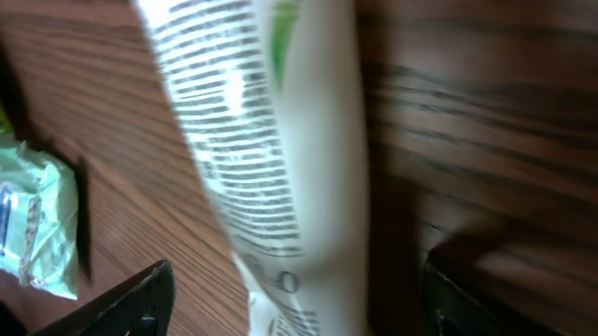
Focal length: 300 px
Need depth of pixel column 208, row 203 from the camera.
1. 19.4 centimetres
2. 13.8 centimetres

2

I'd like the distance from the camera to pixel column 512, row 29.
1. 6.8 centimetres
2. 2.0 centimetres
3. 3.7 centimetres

1

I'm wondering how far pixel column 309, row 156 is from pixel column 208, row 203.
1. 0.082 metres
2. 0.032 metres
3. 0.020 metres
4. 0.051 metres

1

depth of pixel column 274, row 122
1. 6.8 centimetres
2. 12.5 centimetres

1

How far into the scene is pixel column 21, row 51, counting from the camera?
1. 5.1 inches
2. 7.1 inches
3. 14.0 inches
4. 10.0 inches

2

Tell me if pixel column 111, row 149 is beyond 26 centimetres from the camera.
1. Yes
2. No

2

